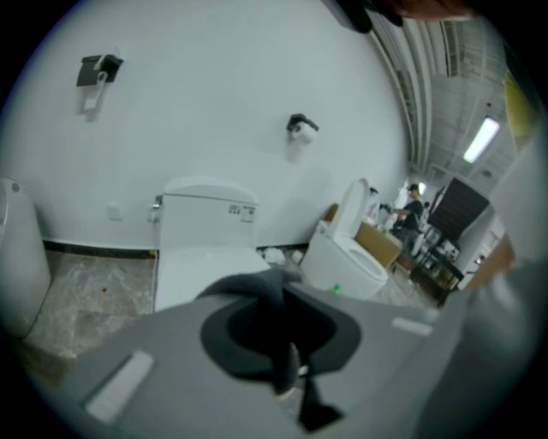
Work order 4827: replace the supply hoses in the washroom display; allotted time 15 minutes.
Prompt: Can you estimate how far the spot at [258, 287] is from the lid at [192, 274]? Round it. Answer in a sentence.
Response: Measured in 3D, the distance from the lid at [192, 274] to the spot at [258, 287] is 13 inches.

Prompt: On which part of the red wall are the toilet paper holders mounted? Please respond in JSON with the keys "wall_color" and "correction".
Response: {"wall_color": "white", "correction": "The wall bearing the toilet paper holders is white, not red."}

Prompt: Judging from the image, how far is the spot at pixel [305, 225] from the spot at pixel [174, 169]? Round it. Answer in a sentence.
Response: A string stretched from the spot at pixel [305, 225] to the spot at pixel [174, 169] would measure 46 inches.

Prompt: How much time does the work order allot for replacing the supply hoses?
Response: The work order allots 15 minutes for replacing the supply hoses.

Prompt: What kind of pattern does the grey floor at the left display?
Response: A mottled, marble-like pattern

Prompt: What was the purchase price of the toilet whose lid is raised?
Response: The purchase price of that toilet cannot be determined from the photo.

